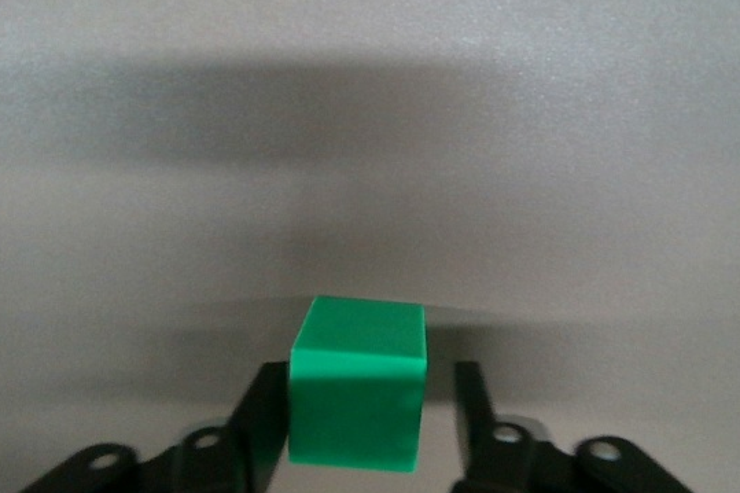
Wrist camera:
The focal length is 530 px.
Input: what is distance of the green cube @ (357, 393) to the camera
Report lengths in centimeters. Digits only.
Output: 13.5
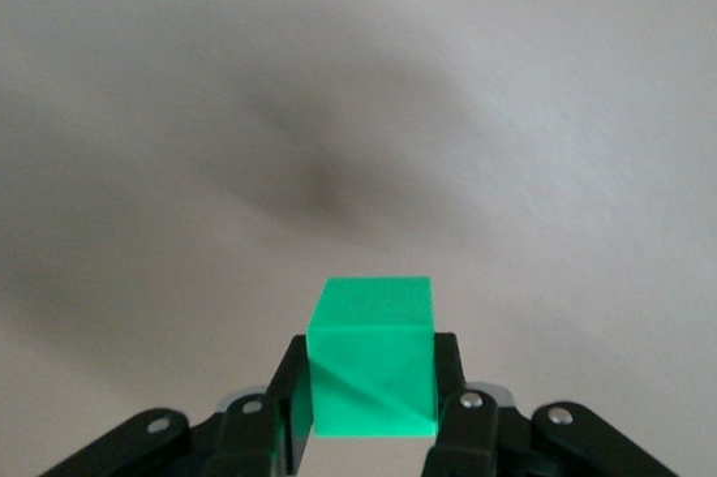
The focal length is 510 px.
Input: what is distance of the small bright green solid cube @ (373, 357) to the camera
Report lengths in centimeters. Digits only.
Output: 13.4
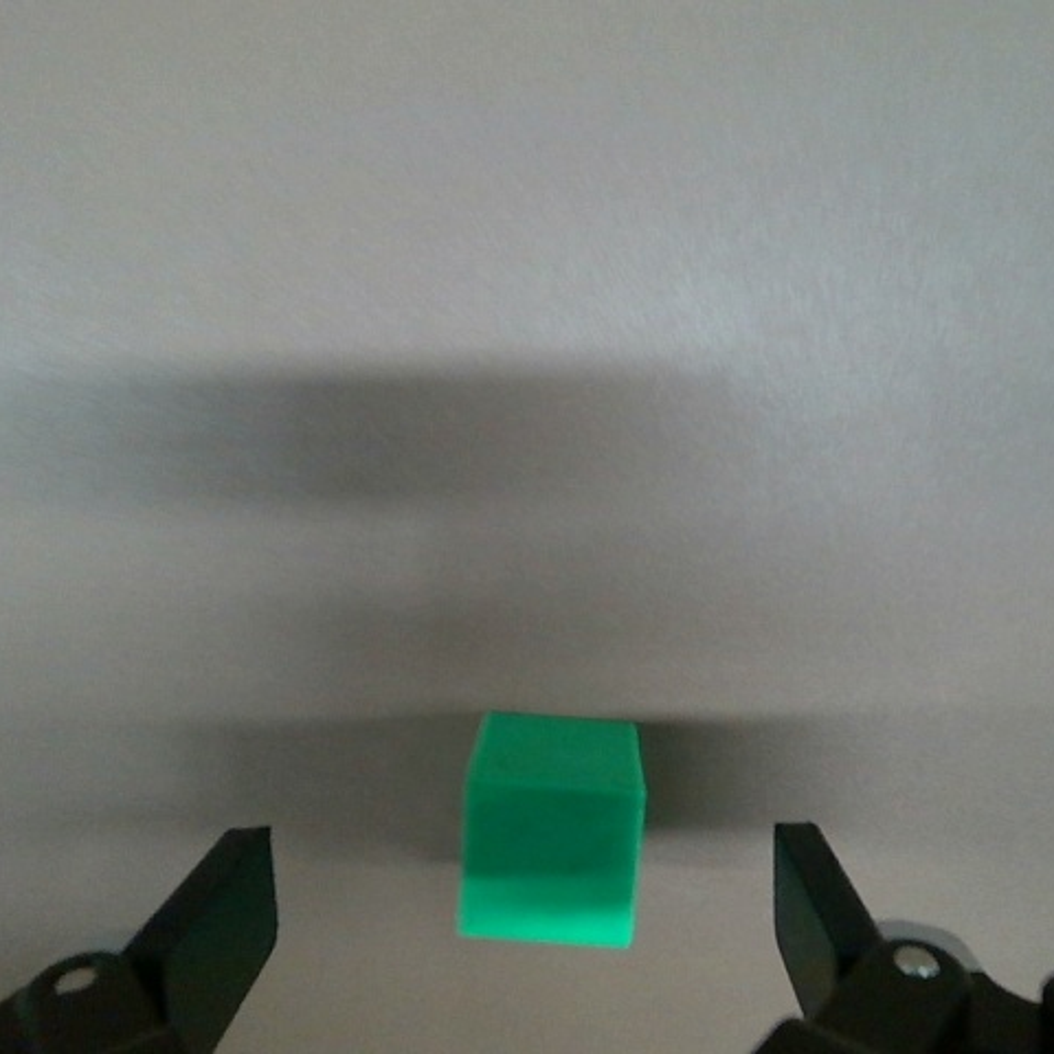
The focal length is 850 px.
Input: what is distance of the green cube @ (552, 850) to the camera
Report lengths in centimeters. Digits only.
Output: 16.3
